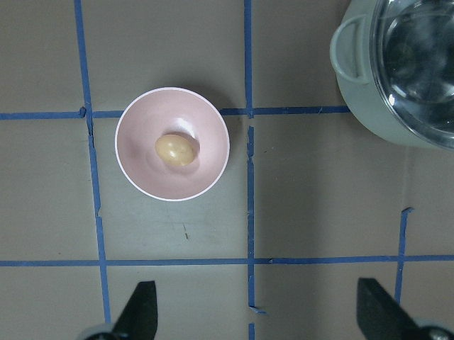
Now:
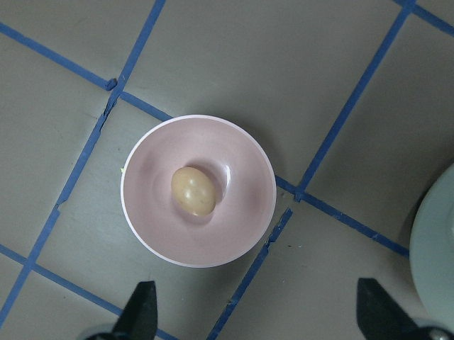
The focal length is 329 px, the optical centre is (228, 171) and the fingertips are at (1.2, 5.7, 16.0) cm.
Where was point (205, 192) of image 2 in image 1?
[182, 145]
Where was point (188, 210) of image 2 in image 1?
[177, 164]
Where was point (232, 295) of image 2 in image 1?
[247, 208]
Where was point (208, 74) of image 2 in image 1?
[140, 66]
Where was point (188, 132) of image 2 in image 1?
[148, 113]
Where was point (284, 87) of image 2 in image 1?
[195, 44]
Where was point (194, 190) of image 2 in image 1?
[174, 148]
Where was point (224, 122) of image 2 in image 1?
[158, 90]
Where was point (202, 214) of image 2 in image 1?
[188, 161]
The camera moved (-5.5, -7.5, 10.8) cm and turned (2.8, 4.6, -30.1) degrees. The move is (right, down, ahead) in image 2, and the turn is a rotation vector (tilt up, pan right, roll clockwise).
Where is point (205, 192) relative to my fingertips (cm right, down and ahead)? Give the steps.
In image 1: (182, 145)
Lens distortion: small
Without the rotation = (182, 145) rotated by (-2.8, -4.6, 30.1) degrees = (172, 134)
Shift in y = 134 - 192 = -58 px
Pixels from centre = 134 - 171 = -37 px
Depth = (focal length * move down - pixels from centre * move ahead) / shift = (329 * (-7.5) - (-37) * 10.8) / (-58) = (-2467.5 - (-399.6)) / (-58) = -2067.9 / (-58) = 35.7 cm
Right of the camera = (x - centre x) * depth / focal length = (205 - 228) * 35.7 / 329 = -2.5 cm
Down from the camera = (y - centre y) * depth / focal length = (192 - 171) * 35.7 / 329 = 2.3 cm
Offset = (right, down, depth) - fingertips = (-2.5, 2.3, 35.7) - (1.2, 5.7, 16.0) = (-3.7, -3.4, 19.7) cm
Between the fingers? no
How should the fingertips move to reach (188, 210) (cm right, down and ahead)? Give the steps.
In image 1: (177, 164)
Lens distortion: small
Without the rotation = (177, 164) rotated by (-2.8, -4.6, 30.1) degrees = (157, 148)
Shift in y = 148 - 210 = -62 px
Pixels from centre = 148 - 171 = -23 px
Depth = (focal length * move down - pixels from centre * move ahead) / shift = (329 * (-7.5) - (-23) * 10.8) / (-62) = (-2467.5 - (-248.4)) / (-62) = -2219.1 / (-62) = 35.8 cm
Right of the camera = (x - centre x) * depth / focal length = (188 - 228) * 35.8 / 329 = -4.4 cm
Down from the camera = (y - centre y) * depth / focal length = (210 - 171) * 35.8 / 329 = 4.2 cm
Offset = (right, down, depth) - fingertips = (-4.4, 4.2, 35.8) - (1.2, 5.7, 16.0) = (-5.6, -1.5, 19.8) cm
Between the fingers? no
